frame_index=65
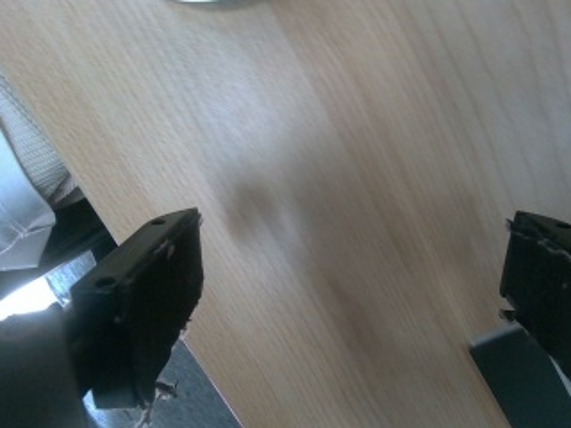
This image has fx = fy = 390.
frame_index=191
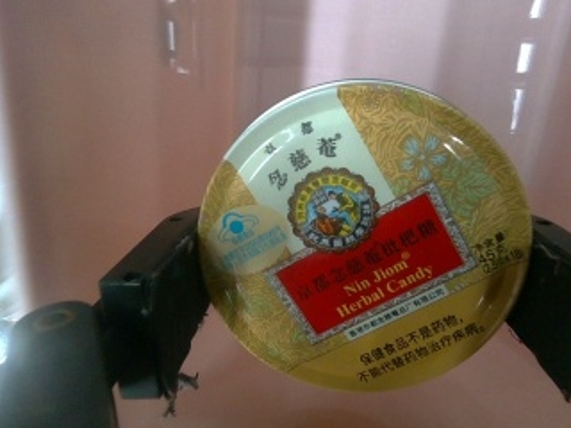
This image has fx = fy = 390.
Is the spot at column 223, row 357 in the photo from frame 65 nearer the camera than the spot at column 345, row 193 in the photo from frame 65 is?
no

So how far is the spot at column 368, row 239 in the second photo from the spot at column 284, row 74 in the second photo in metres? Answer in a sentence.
A string stretched from the spot at column 368, row 239 in the second photo to the spot at column 284, row 74 in the second photo would measure 0.130 metres.

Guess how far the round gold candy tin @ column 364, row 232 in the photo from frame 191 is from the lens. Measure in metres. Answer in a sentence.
The estimated depth of the round gold candy tin @ column 364, row 232 in the photo from frame 191 from the camera is 0.076 metres.

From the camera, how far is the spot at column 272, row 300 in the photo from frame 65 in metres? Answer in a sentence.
The spot at column 272, row 300 in the photo from frame 65 is at a depth of 0.132 metres.

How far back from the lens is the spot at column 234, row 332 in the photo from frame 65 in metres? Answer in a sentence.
The z-distance from the camera to the spot at column 234, row 332 in the photo from frame 65 is 0.139 metres.

